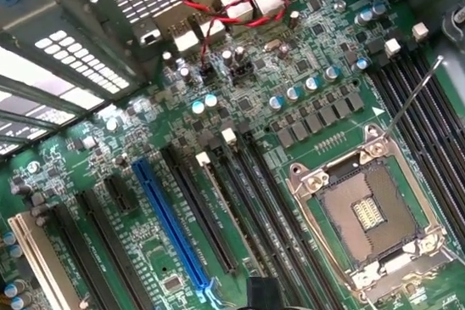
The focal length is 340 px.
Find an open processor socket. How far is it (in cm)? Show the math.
Pixel: (370, 211)
Edge pixels: (339, 158), (406, 284)
Apparent size = sqrt((406 - 339)^2 + (284 - 158)^2) = 143 px
Physical size: about 9.0 cm
Distance = focal length * physical size / apparent size = 340 * 9.0 / 143 = 21.4 cm
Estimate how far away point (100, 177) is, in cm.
21.9
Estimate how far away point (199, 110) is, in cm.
21.2
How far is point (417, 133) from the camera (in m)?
0.220
